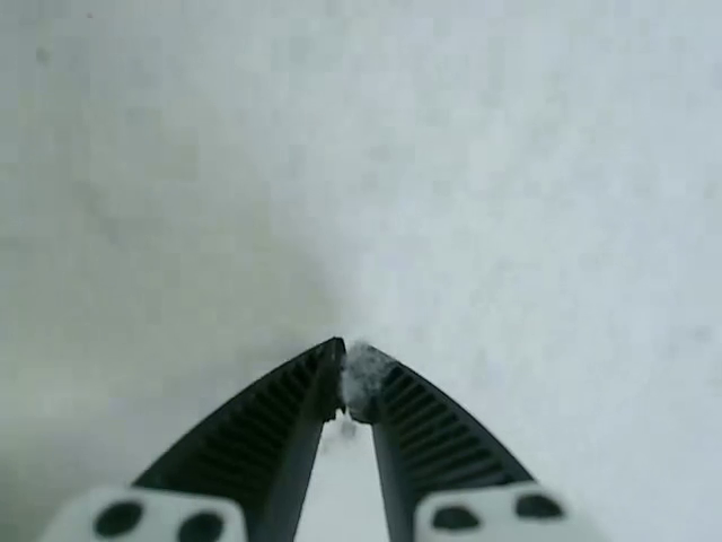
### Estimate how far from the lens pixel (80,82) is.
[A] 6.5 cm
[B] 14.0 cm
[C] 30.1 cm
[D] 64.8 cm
B

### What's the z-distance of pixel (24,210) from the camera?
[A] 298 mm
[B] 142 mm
B

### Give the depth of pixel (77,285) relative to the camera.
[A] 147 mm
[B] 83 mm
A

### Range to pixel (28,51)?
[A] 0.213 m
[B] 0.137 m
B

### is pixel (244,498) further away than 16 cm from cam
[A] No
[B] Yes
A

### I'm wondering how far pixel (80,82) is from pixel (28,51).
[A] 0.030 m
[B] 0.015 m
B

